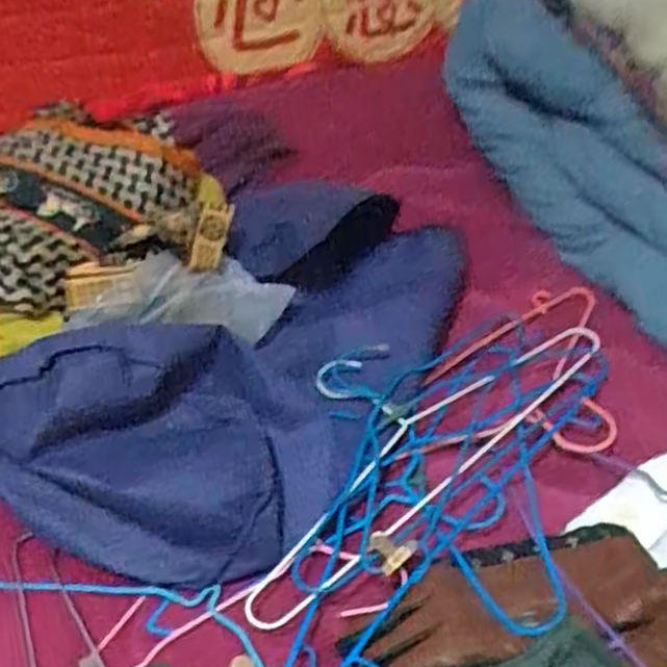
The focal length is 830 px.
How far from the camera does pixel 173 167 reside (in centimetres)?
95.8

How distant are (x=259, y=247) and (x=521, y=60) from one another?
41.3 cm

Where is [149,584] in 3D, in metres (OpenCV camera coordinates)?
(-0.165, 0.225, 0.721)

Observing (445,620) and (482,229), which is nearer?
(445,620)

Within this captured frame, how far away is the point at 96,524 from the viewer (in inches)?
28.64

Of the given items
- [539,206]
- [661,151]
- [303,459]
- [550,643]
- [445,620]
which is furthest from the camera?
[539,206]

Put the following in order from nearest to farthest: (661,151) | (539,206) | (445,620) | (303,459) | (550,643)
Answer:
1. (550,643)
2. (445,620)
3. (303,459)
4. (661,151)
5. (539,206)

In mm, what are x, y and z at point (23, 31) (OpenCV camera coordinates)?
(-466, -449, 1290)

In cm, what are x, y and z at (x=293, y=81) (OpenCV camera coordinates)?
(-6.1, -38.0, 130.7)

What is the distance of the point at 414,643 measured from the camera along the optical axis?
0.62 m

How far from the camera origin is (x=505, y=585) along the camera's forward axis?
0.65m

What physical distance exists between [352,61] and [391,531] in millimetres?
850

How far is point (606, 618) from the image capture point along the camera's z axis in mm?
590

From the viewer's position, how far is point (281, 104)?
50.88 inches

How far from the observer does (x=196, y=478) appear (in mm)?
720

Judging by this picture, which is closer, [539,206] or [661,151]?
[661,151]

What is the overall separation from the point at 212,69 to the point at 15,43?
1.008ft

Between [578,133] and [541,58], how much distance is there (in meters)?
0.13

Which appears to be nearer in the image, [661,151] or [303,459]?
[303,459]

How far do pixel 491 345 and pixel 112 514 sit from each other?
43.0cm

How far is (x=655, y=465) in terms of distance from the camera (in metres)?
0.77

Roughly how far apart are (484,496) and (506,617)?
14.8 cm

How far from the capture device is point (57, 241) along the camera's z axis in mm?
870
